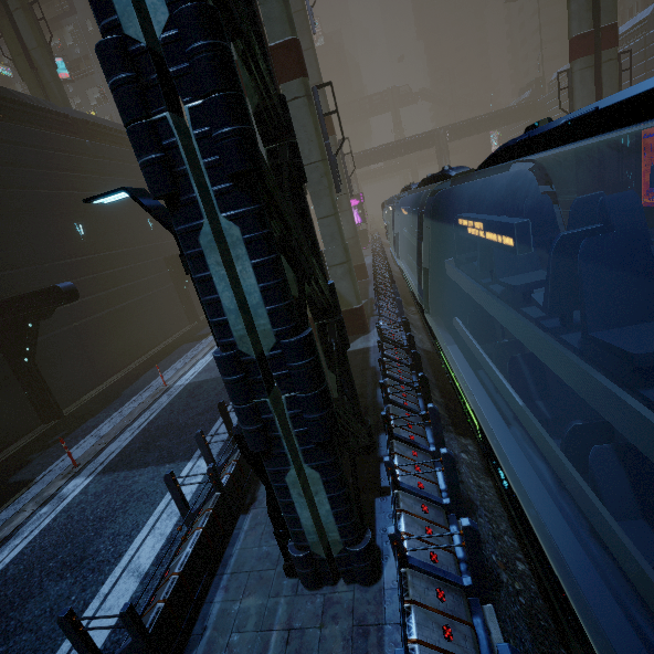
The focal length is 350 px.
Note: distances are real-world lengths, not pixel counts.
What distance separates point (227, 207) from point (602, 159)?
82.0 feet

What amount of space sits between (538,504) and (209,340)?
1869 cm

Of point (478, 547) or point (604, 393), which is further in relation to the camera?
point (478, 547)

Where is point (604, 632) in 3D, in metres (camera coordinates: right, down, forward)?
(1.66, 1.83, 2.12)

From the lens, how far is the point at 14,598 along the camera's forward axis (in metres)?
6.30

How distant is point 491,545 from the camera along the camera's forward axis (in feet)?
17.9

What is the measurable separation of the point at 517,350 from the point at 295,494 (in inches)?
152

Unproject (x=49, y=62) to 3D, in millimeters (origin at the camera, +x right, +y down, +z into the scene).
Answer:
(-17086, -16302, 21782)

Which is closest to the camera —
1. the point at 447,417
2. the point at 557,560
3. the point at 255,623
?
the point at 557,560

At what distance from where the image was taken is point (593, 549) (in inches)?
128

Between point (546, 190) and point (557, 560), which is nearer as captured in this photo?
point (557, 560)

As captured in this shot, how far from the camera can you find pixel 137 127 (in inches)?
127

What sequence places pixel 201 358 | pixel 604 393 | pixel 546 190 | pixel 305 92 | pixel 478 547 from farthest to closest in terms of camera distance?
pixel 546 190
pixel 201 358
pixel 305 92
pixel 478 547
pixel 604 393

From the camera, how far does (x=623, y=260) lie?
97.5 inches

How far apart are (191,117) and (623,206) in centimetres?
478

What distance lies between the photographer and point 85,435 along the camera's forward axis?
12011mm

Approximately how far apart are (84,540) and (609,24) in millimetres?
29924

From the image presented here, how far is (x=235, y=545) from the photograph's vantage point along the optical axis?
20.0 feet

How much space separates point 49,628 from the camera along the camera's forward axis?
219 inches

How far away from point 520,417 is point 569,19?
25143 mm

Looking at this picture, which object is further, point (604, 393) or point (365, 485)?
point (365, 485)

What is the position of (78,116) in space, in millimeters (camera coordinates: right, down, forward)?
(-14035, -11935, 20060)

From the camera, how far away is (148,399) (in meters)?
13.6
